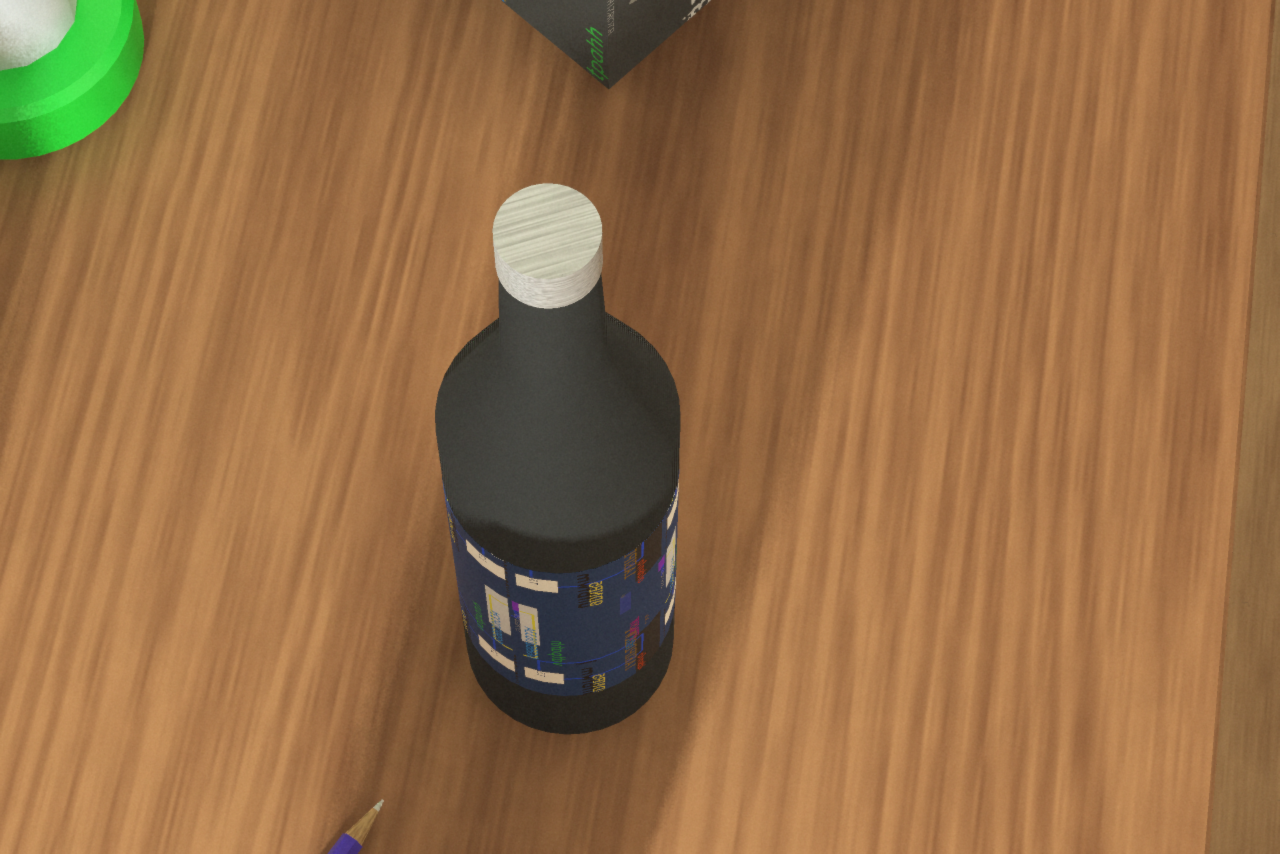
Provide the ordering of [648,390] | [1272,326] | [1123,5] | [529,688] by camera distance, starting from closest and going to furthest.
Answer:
[648,390], [529,688], [1123,5], [1272,326]

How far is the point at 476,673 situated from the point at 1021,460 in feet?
0.73

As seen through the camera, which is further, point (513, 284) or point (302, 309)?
point (302, 309)

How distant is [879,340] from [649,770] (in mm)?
195

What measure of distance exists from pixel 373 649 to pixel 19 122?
25.3 cm

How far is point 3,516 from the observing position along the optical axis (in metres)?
1.09

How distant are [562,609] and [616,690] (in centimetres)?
8.8

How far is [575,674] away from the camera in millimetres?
996

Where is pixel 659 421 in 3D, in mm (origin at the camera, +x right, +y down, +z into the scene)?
(6, -2, 884)

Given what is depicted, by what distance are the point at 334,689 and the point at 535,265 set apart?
0.31 meters

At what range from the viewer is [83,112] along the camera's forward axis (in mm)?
1141

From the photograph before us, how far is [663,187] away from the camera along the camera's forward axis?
1.15 meters

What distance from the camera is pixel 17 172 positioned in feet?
3.78

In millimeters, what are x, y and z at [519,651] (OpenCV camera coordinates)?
(-41, 76, 985)

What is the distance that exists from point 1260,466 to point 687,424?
0.93 metres

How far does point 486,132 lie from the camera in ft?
3.81

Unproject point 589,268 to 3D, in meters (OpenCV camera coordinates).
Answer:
(-0.014, -0.043, 0.795)

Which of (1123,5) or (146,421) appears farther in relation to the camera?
(1123,5)

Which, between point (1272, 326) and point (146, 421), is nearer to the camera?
point (146, 421)

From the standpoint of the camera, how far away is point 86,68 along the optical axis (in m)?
1.13

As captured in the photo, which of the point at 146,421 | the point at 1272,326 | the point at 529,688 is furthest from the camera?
the point at 1272,326

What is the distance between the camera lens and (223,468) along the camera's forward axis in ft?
3.60

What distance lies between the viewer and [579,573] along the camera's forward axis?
91.6cm
